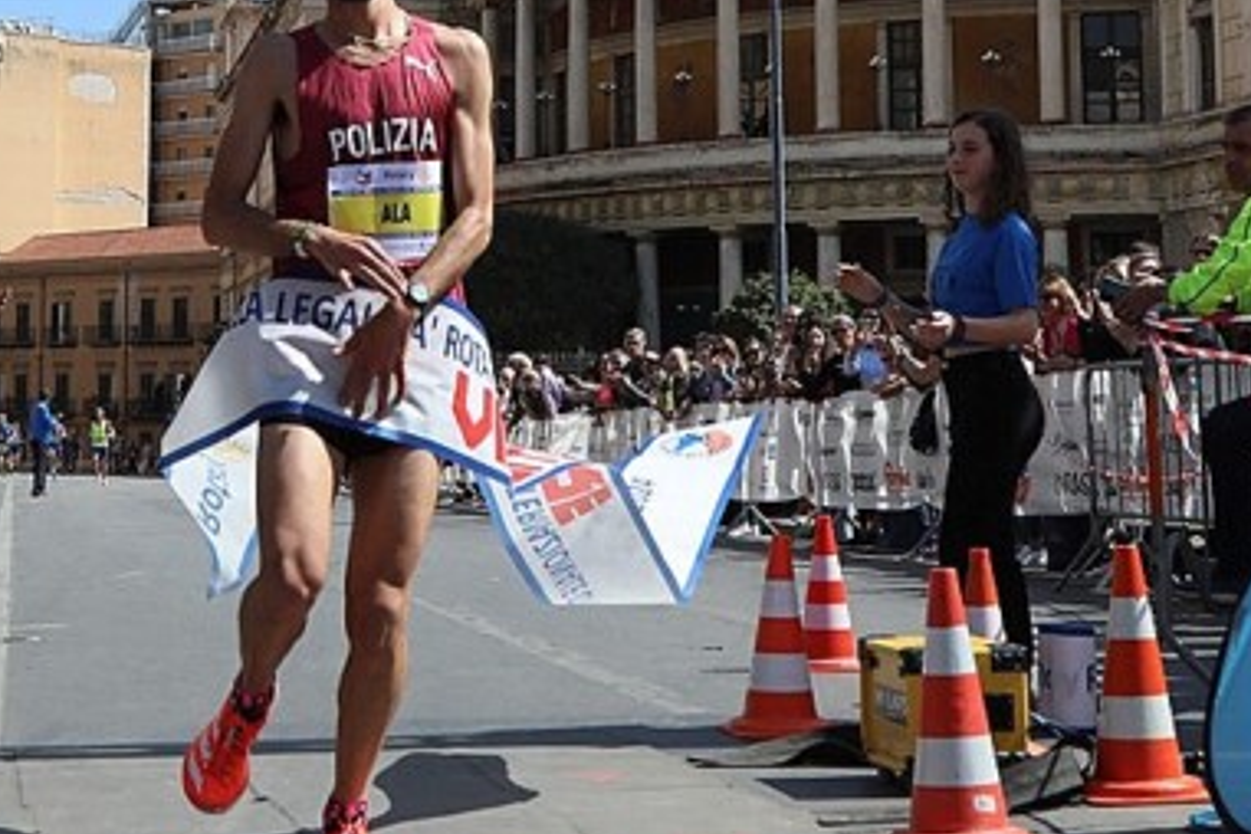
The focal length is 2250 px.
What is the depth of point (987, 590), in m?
6.426
